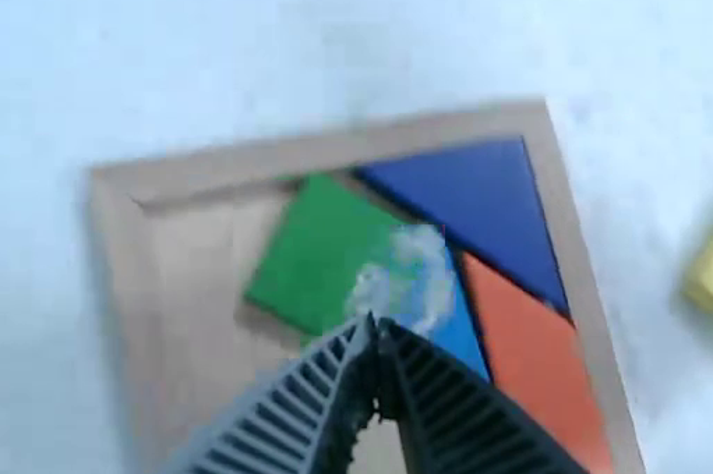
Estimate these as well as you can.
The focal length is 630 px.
Width-wise, the green square comes in at 21 millimetres.
The real-world length of the green square comes to approximately 33 millimetres.
The vector from the orange parallelogram @ column 540, row 378 to the light blue triangle @ column 454, row 315 has a length of 26 millimetres.
The image puts the green square at a depth of 147 millimetres.
